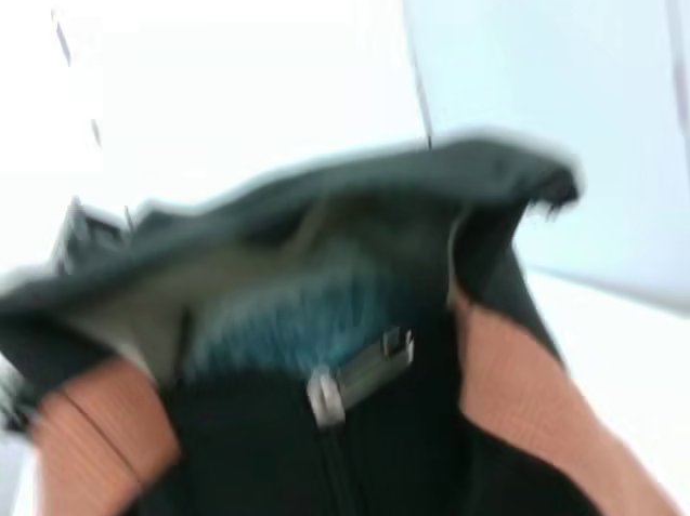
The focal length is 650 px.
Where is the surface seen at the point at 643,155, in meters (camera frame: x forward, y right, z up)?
(0.637, 0.289, 0.100)

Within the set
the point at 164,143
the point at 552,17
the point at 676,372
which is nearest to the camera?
the point at 676,372

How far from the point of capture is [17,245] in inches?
28.78

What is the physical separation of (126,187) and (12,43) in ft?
0.603

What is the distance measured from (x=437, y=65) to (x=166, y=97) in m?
0.332

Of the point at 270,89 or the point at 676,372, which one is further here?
the point at 270,89

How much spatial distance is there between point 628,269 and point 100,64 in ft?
2.011

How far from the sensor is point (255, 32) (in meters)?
0.781

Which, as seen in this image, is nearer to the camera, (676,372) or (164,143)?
(676,372)

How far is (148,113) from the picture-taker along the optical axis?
754 mm

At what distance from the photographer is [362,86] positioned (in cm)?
84.5

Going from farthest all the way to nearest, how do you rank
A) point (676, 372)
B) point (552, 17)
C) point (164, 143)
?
point (164, 143) → point (552, 17) → point (676, 372)

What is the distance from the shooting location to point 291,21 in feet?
2.605

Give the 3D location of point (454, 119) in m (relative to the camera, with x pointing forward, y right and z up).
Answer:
(0.837, 0.140, 0.177)

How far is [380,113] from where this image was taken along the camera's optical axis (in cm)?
86.3

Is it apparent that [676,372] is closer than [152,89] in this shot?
Yes

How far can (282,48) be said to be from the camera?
79.6 cm

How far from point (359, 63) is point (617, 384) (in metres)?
0.501

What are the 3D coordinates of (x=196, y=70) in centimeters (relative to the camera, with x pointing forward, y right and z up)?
(76.5, -17.1, 21.7)

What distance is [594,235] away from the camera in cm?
72.5

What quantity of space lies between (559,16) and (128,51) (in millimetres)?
458

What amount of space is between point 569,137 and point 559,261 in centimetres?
15.5

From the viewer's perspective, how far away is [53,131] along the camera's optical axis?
72.1 cm
